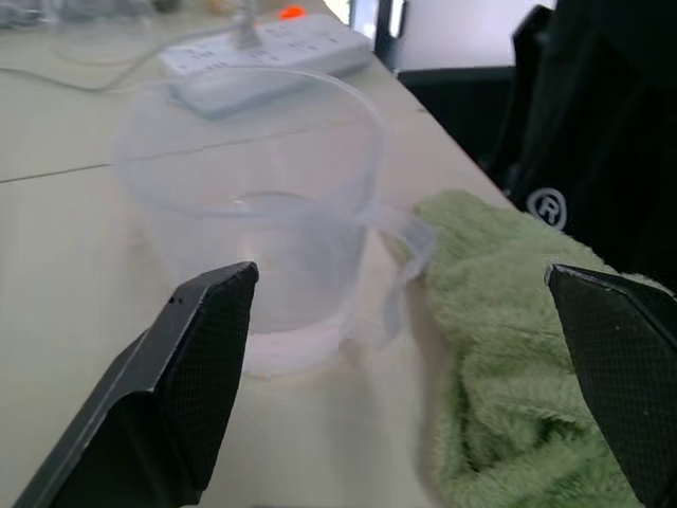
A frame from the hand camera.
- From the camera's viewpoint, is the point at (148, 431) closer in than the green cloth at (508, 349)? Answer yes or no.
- Yes
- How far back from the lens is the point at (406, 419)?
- Estimated at 18.2 cm.
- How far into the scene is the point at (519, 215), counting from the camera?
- About 23.8 cm from the camera.
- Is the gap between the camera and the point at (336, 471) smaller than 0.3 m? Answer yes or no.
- Yes
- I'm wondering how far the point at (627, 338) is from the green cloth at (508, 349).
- I get 9.2 cm.
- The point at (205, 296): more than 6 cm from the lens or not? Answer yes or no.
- Yes
